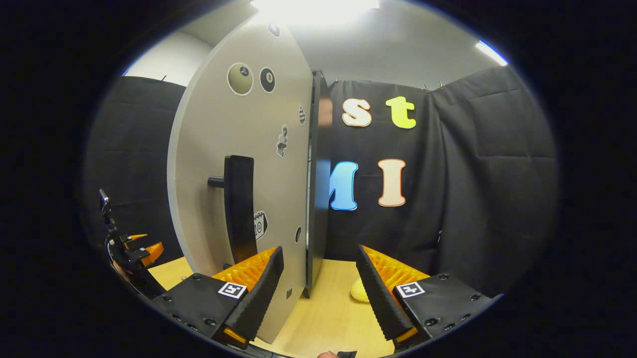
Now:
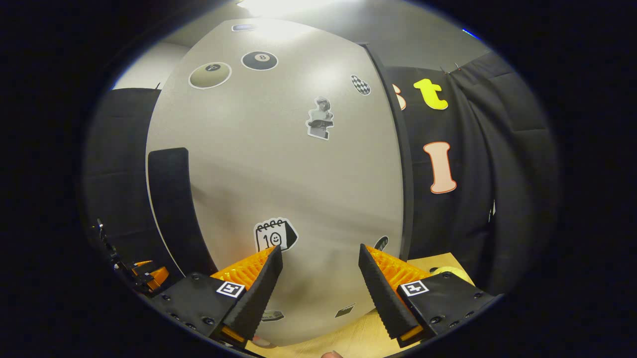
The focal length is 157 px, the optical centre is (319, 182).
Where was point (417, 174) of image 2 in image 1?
[366, 186]
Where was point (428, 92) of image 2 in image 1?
[399, 110]
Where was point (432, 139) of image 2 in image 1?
[389, 156]
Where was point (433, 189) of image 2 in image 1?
[380, 201]
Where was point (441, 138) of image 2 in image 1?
[398, 156]
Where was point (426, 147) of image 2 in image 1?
[380, 163]
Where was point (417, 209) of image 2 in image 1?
[361, 217]
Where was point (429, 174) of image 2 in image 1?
[379, 188]
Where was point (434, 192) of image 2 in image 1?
[381, 205]
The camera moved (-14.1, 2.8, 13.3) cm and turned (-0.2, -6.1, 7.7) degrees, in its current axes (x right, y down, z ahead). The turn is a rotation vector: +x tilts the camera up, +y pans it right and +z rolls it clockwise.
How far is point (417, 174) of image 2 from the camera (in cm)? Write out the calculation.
In image 1: (366, 186)
Lens distortion: too large to triangulate
Depth by eye ≈ 67.1 cm
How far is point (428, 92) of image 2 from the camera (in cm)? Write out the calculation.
In image 1: (399, 110)
Lens distortion: too large to triangulate
Depth by eye ≈ 63.4 cm
